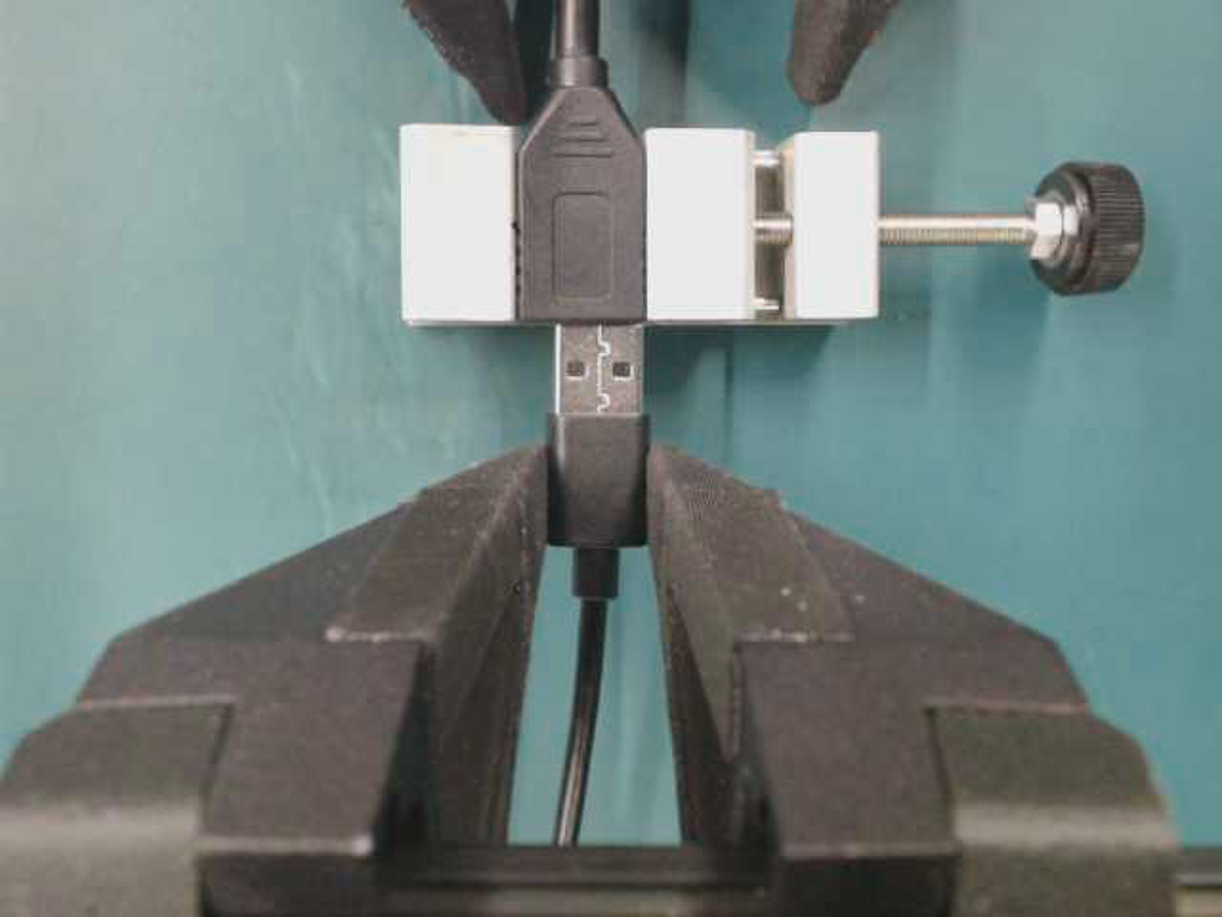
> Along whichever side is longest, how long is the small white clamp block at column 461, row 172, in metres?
0.023
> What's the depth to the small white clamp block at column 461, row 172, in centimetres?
14.7
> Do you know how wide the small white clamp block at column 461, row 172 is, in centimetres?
1.3
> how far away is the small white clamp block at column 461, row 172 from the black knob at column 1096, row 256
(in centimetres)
8.4
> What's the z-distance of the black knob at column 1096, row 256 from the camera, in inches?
6.4
